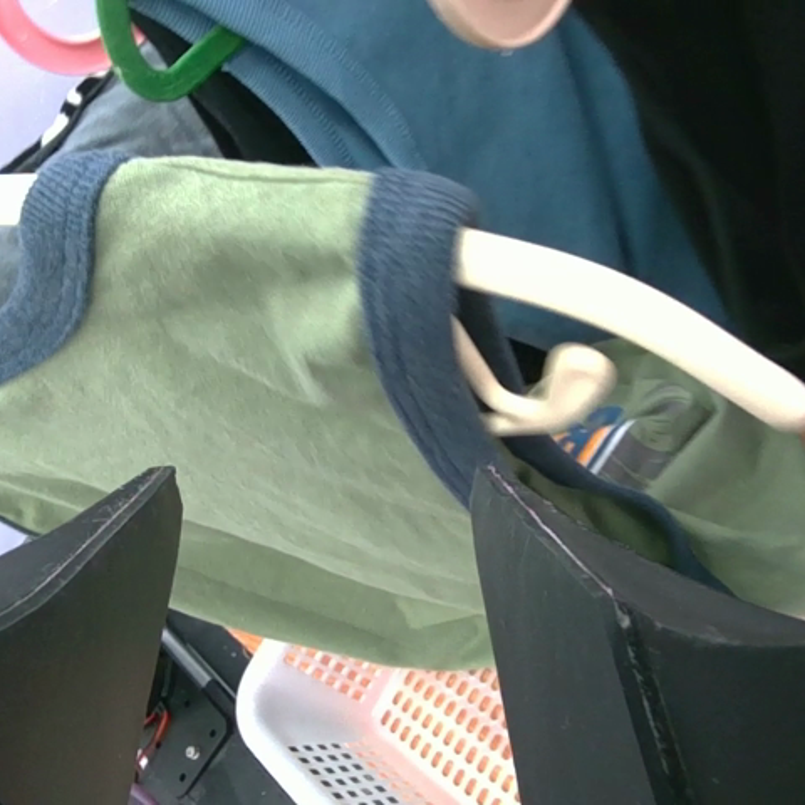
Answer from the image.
From the hand's current position, the white basket at (368,733) is to the right.
The distance from the camera to the white basket at (368,733) comes out to 0.50 meters.
